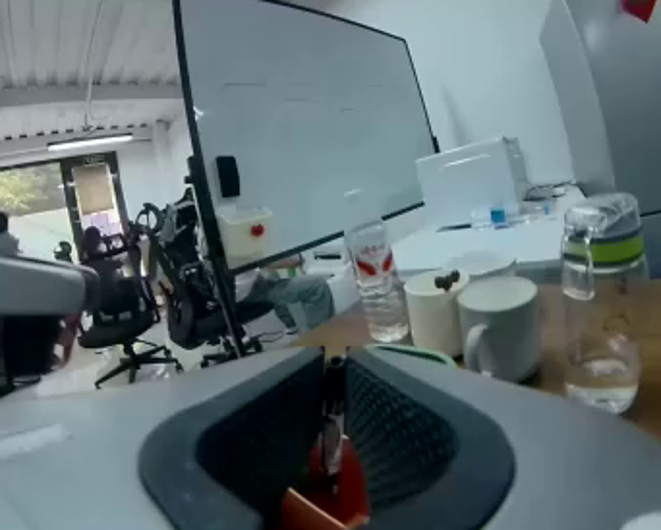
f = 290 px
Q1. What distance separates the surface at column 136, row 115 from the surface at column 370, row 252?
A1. 5225 millimeters

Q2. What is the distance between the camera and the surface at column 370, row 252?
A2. 399 millimeters

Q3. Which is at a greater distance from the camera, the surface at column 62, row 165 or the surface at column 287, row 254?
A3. the surface at column 62, row 165

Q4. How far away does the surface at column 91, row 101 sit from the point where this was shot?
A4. 2706 millimeters

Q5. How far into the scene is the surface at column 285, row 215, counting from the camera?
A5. 850 millimeters

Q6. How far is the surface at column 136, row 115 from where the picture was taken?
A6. 3792 millimeters

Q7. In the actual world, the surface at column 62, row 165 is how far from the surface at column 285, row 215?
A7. 5498 millimeters

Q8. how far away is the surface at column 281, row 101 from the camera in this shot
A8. 828 millimeters

